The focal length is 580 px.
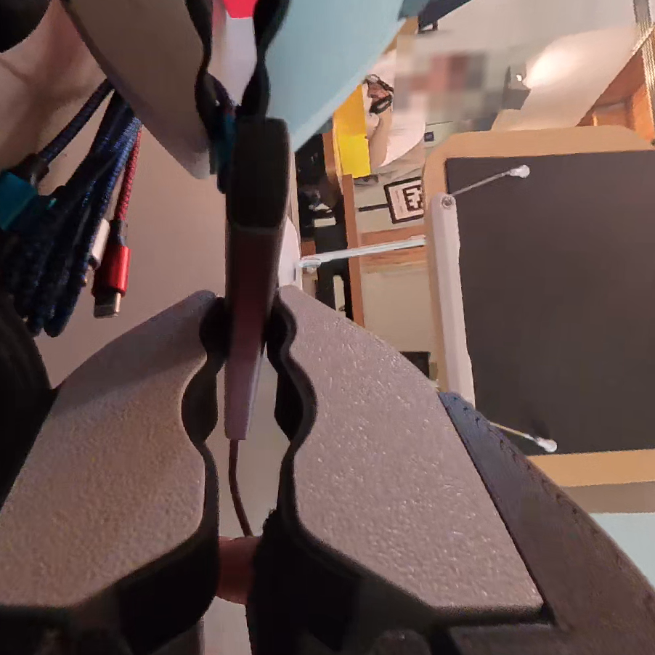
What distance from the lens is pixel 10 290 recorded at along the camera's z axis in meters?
0.12

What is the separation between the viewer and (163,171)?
256mm

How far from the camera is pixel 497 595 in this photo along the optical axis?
0.225 feet

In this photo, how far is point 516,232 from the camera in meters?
0.59

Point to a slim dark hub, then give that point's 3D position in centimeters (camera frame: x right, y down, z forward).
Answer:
[256, 231], at (-1.1, -1.3, 8.1)

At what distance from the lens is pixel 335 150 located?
73.56 inches

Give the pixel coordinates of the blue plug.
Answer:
(219, 136)

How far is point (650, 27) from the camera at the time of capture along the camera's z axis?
183.83 inches

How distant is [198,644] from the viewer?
0.25 meters

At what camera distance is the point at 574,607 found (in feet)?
0.23
